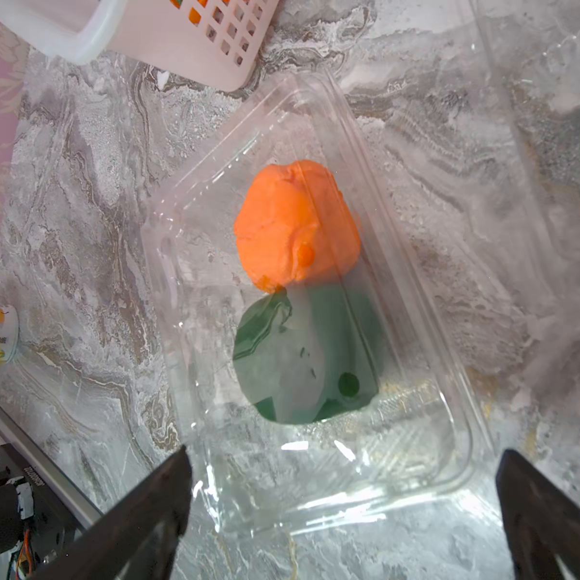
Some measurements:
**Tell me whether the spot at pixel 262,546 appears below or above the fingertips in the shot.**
Below.

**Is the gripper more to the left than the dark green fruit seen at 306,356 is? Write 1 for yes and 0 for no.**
0

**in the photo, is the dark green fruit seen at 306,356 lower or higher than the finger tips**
Higher.

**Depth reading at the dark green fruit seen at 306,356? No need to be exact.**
5 inches.

